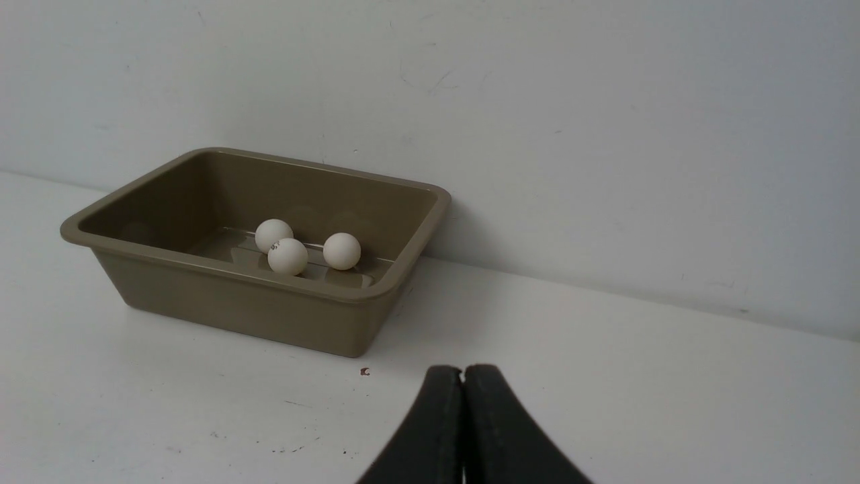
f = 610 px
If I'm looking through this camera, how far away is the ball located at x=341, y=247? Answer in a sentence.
Measured from the camera, the ball located at x=341, y=247 is 64.6 cm away.

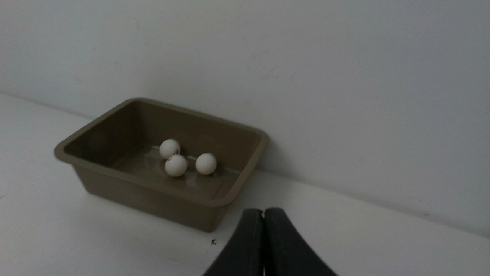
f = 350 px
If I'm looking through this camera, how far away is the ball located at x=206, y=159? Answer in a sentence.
Measured from the camera, the ball located at x=206, y=159 is 66.2 cm away.

